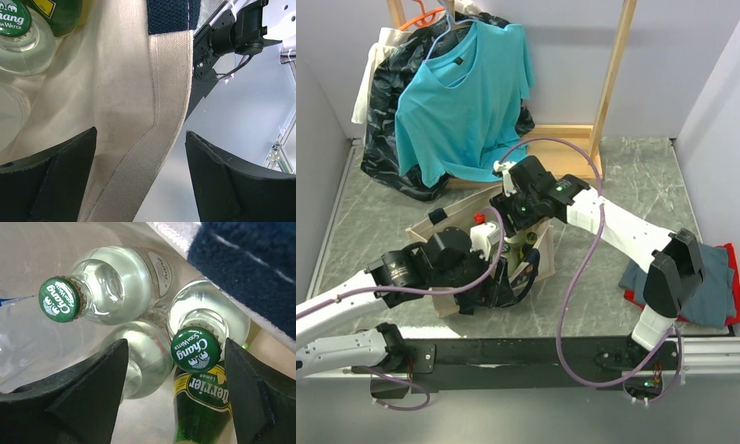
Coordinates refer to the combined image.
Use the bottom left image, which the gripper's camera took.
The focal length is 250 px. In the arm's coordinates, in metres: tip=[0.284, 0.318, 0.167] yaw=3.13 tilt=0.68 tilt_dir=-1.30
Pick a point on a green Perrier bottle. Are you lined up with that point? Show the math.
Green Perrier bottle: at (200, 410)
Where the gripper would land, going straight down: (175, 344)
Error right in the picture ≈ 0.014 m
Error up in the picture ≈ -0.054 m
Picture right, in the arm's axes = (cos(yaw), sin(yaw)) = (cos(3.13), sin(3.13)) = (-1.000, 0.012)
Picture up, in the arm's axes = (-sin(yaw), cos(yaw)) = (-0.012, -1.000)
Move = error right * picture right + error up * picture up = 0.014 * (-1.000, 0.012) + (-0.054) * (-0.012, -1.000) = (-0.013, 0.054) m
Goal = tip + move = (0.284, 0.318) + (-0.013, 0.054) = (0.271, 0.372) m
Length of the move = sqrt((-0.013)^2 + 0.054^2) = 0.056 m
Lined up (within 0.02 m)? 0.056 >= 0.02, so no
